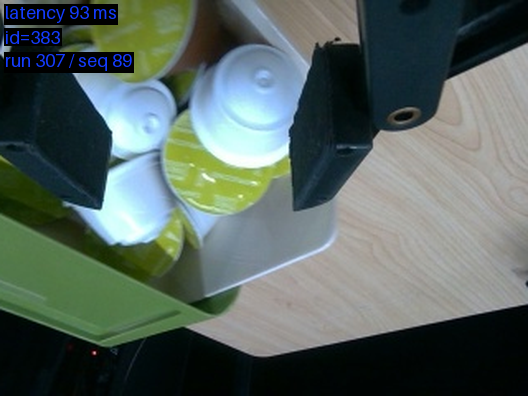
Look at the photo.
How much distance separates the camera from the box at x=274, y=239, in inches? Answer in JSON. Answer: {"result_in": 7.1}
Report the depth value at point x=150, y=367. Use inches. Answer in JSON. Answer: {"result_in": 52.3}
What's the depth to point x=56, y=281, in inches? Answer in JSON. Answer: {"result_in": 7.1}
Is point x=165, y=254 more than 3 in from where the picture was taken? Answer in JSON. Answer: {"result": true}
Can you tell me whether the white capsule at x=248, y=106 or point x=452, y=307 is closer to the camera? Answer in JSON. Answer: {"result": "white capsule at x=248, y=106"}
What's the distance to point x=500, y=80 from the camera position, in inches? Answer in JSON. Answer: {"result_in": 8.4}
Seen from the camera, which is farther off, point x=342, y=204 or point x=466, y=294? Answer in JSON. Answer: {"result": "point x=466, y=294"}
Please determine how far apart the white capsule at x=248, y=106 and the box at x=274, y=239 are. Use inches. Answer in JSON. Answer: {"result_in": 2.8}
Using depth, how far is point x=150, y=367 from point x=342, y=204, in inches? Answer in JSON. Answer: {"result_in": 51.2}
